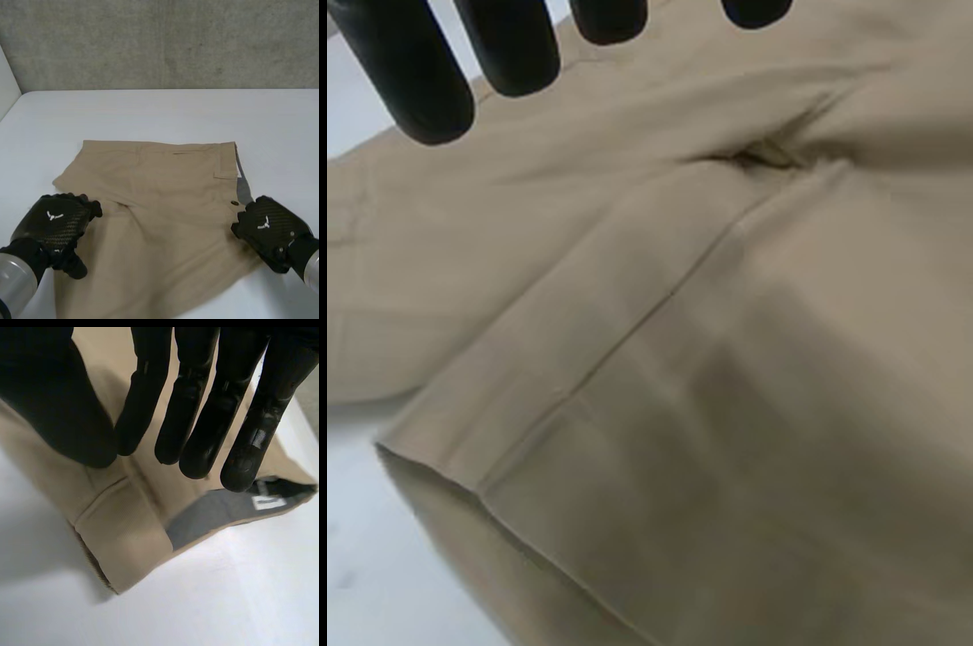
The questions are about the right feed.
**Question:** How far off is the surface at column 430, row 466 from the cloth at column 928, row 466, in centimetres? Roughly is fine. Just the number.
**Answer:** 15

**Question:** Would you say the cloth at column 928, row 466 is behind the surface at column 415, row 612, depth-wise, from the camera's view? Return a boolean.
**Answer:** false

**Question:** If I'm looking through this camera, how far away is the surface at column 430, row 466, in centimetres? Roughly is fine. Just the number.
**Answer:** 28

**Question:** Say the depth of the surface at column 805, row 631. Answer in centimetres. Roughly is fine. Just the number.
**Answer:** 20

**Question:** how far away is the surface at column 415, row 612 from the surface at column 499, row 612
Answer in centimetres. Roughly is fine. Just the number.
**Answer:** 3

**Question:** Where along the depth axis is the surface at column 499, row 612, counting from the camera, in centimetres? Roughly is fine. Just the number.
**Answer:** 24

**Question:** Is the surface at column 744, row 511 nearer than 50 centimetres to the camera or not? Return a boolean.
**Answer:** true

